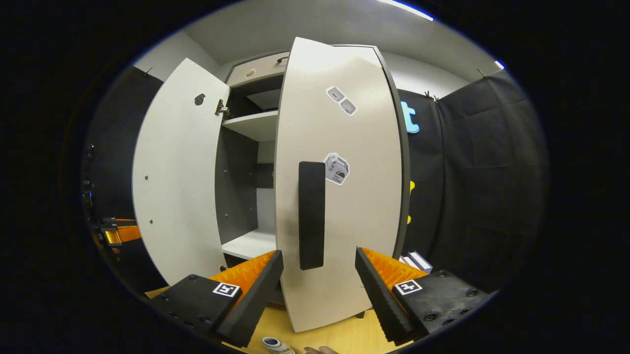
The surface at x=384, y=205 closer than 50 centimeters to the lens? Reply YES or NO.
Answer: YES
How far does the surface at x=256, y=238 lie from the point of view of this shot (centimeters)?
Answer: 48.7 centimeters from the camera.
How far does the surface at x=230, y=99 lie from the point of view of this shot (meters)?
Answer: Somewhere near 0.407 meters.
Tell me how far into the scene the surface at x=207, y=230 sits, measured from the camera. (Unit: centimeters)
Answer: It's about 34.0 centimeters away.
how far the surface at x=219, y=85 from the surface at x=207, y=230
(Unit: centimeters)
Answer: roughly 49.4 centimeters
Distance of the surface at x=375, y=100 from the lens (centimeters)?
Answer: Around 29.0 centimeters.
